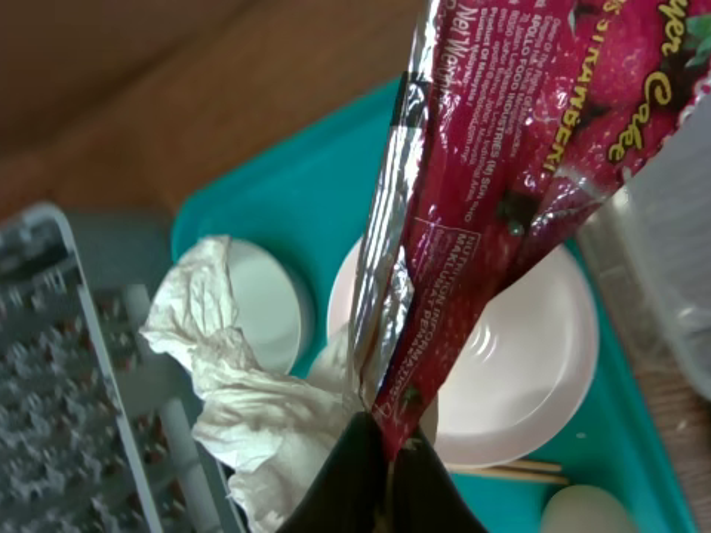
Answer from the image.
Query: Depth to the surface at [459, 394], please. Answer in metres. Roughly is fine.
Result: It's about 0.34m away.
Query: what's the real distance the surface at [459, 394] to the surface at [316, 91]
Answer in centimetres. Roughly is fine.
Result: approx 26cm
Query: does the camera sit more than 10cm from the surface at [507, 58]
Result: No
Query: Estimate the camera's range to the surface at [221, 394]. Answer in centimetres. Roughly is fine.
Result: The depth is 12cm.
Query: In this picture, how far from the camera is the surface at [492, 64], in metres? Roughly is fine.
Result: Maybe 0.07m.
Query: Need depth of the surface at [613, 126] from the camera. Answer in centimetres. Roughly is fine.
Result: Around 7cm.
